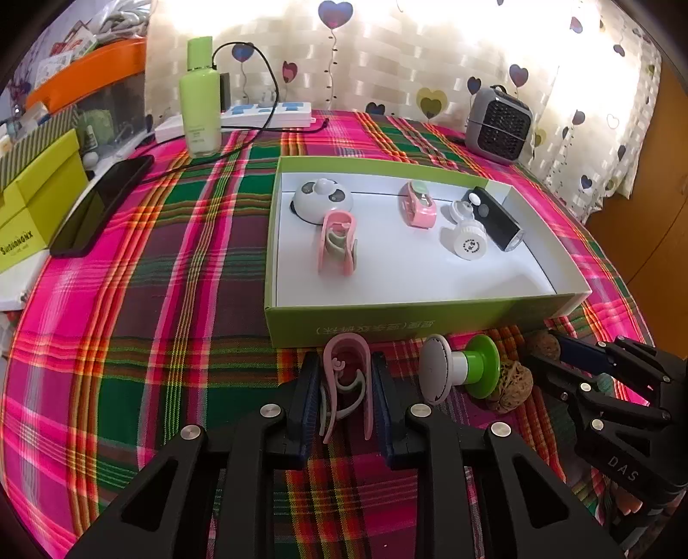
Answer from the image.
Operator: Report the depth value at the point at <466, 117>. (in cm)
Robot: Roughly 45.5 centimetres from the viewpoint.
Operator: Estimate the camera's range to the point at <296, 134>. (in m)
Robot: 0.307 metres, roughly.
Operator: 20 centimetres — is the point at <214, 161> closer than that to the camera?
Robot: No
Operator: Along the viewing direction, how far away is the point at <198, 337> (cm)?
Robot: 12.6 centimetres or so.
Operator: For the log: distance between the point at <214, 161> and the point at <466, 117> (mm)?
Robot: approx 531 millimetres
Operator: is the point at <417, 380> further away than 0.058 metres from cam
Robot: Yes
